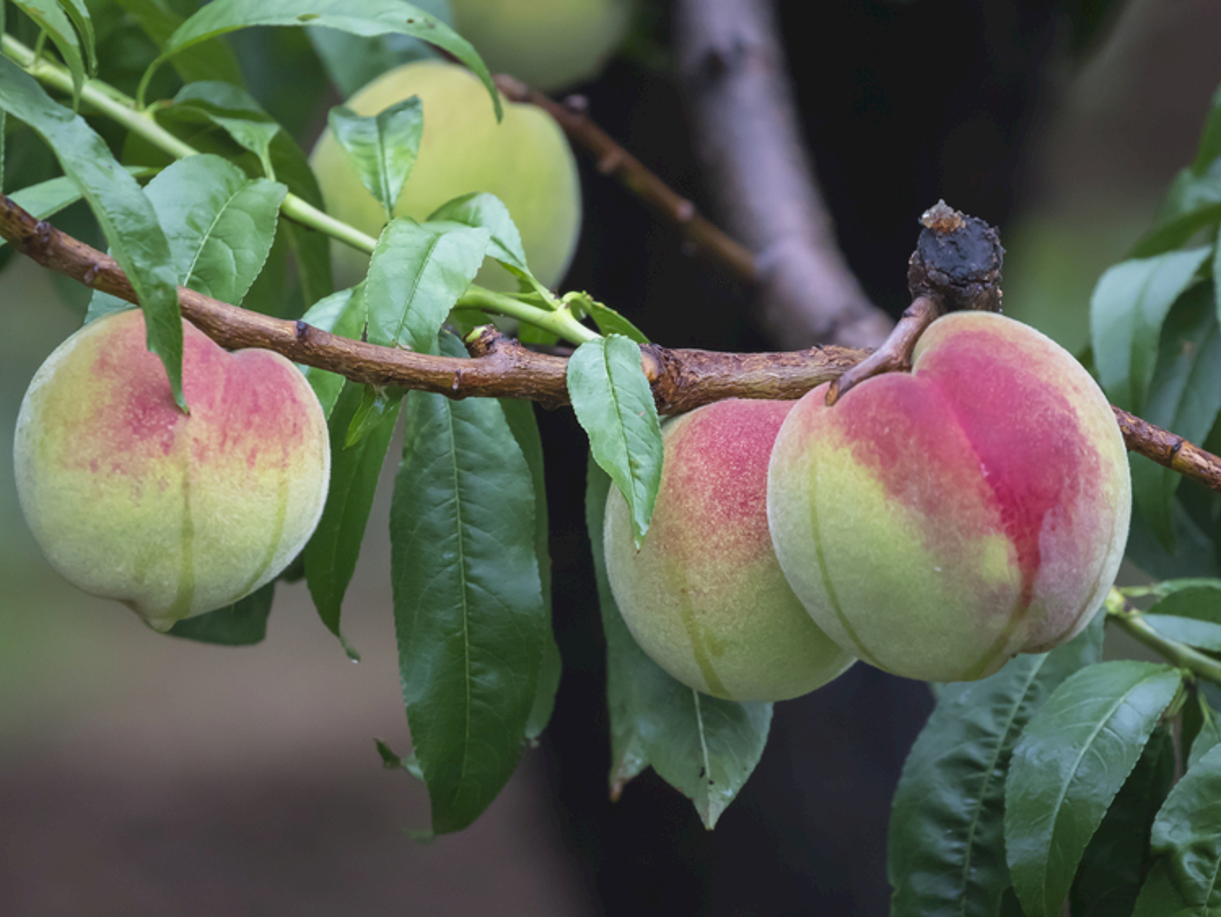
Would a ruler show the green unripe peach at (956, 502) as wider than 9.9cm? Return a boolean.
false
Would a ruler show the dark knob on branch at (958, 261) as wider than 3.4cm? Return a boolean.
false
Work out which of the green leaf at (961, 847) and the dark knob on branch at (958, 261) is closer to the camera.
the dark knob on branch
